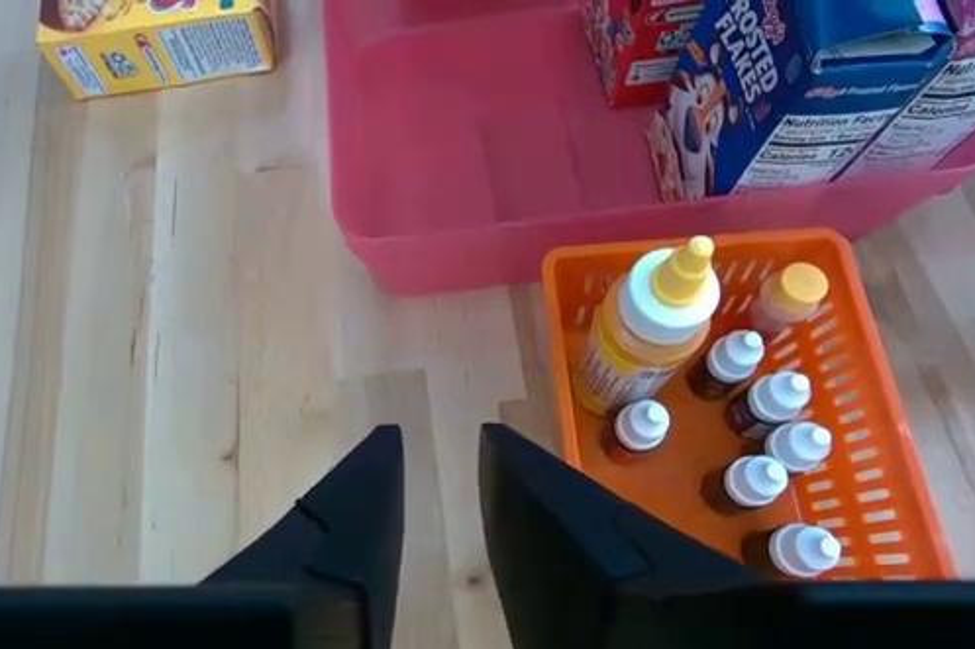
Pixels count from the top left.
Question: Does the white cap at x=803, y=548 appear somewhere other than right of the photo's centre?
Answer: No.

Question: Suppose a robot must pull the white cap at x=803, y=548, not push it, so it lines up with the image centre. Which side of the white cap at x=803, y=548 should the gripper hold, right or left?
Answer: Left.

